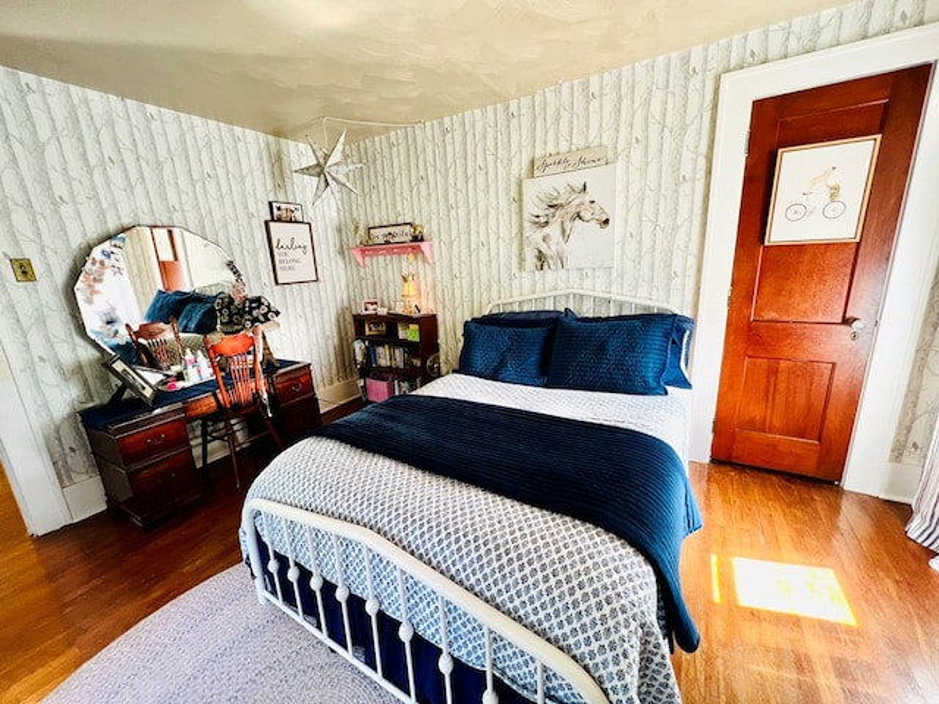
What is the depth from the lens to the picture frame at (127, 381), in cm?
220.5
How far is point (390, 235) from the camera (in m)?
3.398
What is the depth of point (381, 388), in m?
3.592
